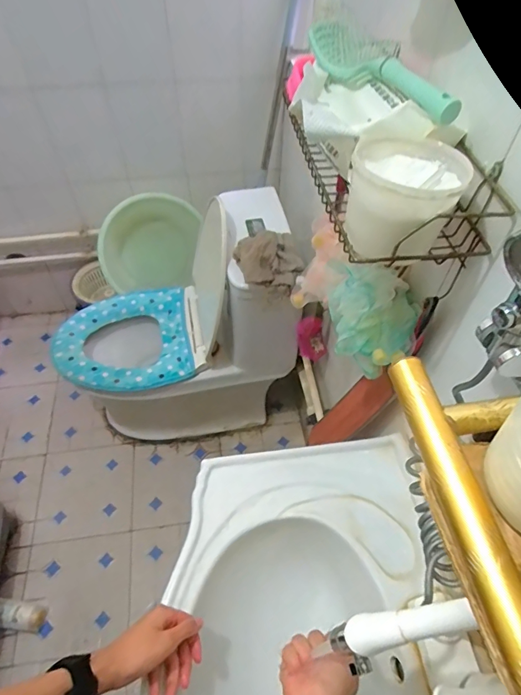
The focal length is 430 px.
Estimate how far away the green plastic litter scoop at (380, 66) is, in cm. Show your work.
Endpoints: (309, 36), (458, 115)
True size: about 19.1 cm
Size in pixels = sqrt((458 - 309)^2 + (115 - 36)^2) = 169 px
Distance = focal length * true size / size in pixels = 430 * 19.1 / 169 = 48.6 cm
